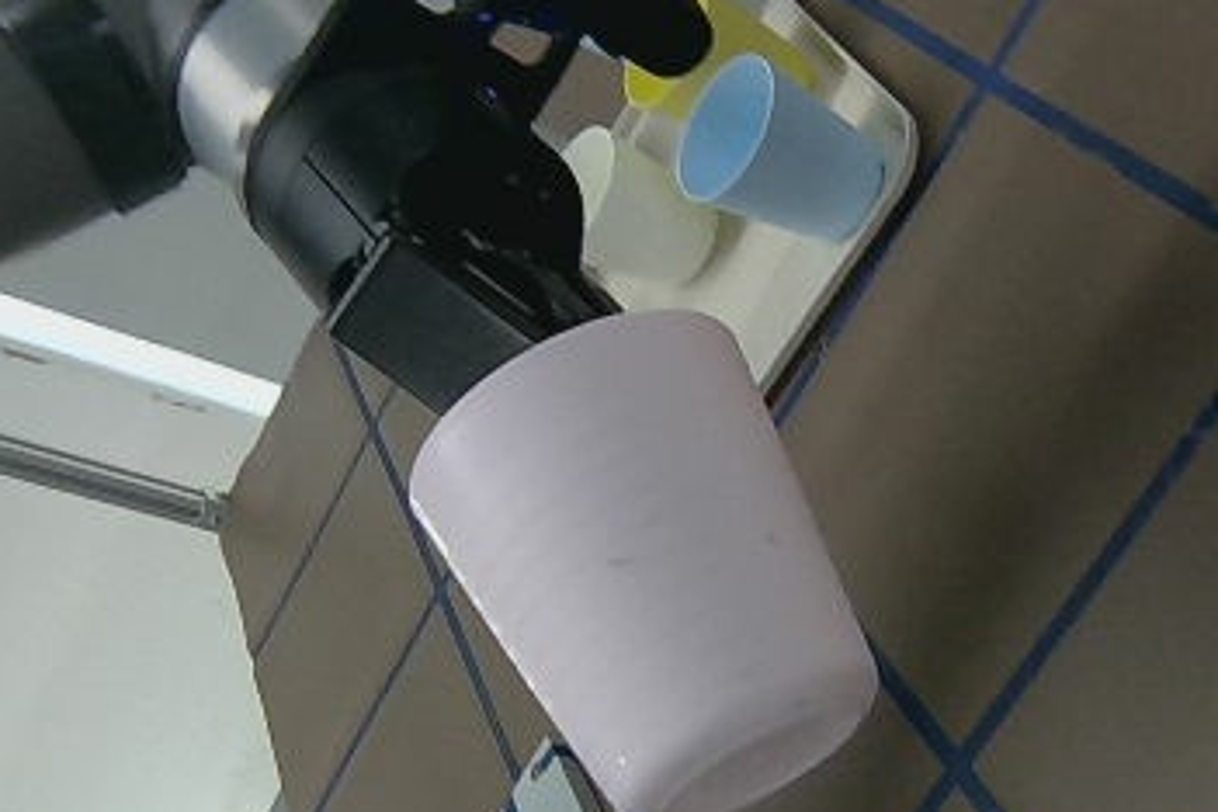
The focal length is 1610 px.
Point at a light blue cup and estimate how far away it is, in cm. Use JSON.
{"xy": [768, 154], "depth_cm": 65.7}
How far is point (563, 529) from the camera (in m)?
0.359
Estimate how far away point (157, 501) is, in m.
1.421
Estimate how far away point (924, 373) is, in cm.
66.3
